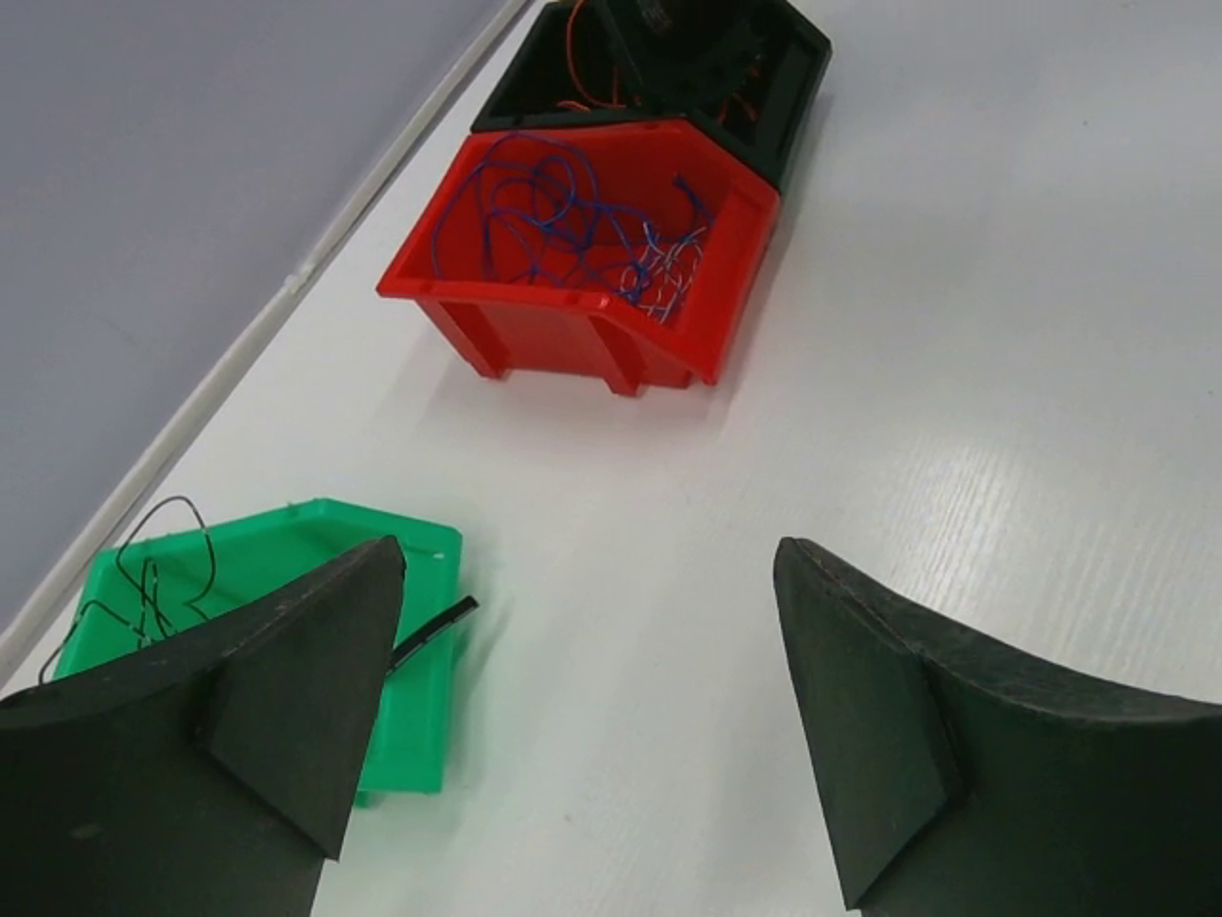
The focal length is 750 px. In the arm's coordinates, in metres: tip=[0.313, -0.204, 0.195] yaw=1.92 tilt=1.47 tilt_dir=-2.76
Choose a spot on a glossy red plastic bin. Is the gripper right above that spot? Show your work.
Glossy red plastic bin: at (579, 329)
Where the gripper would land: (776, 746)
Offset right in the image ~ -0.060 m
Offset up in the image ~ 0.188 m
Image right, in the arm's axes = (cos(yaw), sin(yaw)) = (cos(1.92), sin(1.92)) = (-0.342, 0.940)
Image up, in the arm's axes = (-sin(yaw), cos(yaw)) = (-0.940, -0.342)
Move = offset right * image right + offset up * image up = -0.060 * (-0.342, 0.940) + 0.188 * (-0.940, -0.342) = (-0.156, -0.121) m
Target = tip + move = (0.313, -0.204) + (-0.156, -0.121) = (0.157, -0.325) m
Length of the move = sqrt((-0.156)**2 + (-0.121)**2) = 0.197 m
Lined up (within 0.02 m)? 0.197 >= 0.02, so no
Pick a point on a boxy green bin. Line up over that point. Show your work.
Boxy green bin: at (264, 549)
Where the gripper would land: (776, 746)
Offset right in the image ~ -0.219 m
Offset up in the image ~ 0.095 m
Image right, in the arm's axes = (cos(yaw), sin(yaw)) = (cos(1.92), sin(1.92)) = (-0.342, 0.940)
Image up, in the arm's axes = (-sin(yaw), cos(yaw)) = (-0.940, -0.342)
Move = offset right * image right + offset up * image up = -0.219 * (-0.342, 0.940) + 0.095 * (-0.940, -0.342) = (-0.014, -0.238) m
Target = tip + move = (0.313, -0.204) + (-0.014, -0.238) = (0.299, -0.442) m
Length of the move = sqrt((-0.014)**2 + (-0.238)**2) = 0.238 m
Lined up before moving (within 0.02 m)? 0.238 >= 0.02, so no
